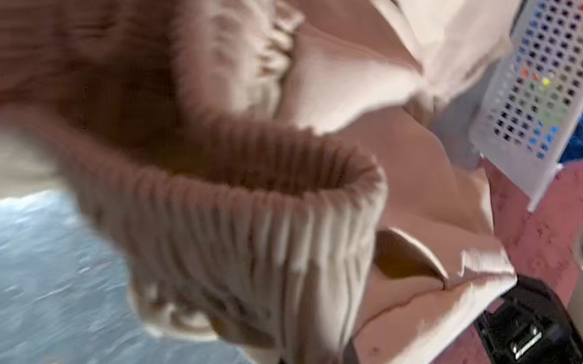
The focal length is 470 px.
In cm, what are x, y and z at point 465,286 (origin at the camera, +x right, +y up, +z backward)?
(6.1, -3.3, -17.0)

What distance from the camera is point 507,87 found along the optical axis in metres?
0.539

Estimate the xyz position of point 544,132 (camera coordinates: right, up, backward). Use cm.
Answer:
(28.2, 5.3, -50.7)

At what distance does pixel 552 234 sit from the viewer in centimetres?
78.0

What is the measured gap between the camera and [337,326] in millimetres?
84

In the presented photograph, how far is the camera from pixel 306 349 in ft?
0.275

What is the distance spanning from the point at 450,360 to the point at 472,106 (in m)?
0.497

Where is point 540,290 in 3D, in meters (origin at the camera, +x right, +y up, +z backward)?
(0.207, -0.081, -0.399)

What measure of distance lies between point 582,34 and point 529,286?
0.855ft

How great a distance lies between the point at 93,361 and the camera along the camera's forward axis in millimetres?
206

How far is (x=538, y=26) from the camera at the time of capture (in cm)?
50.3

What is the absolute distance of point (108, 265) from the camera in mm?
184

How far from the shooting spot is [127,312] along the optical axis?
0.682ft

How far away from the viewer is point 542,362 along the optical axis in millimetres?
376
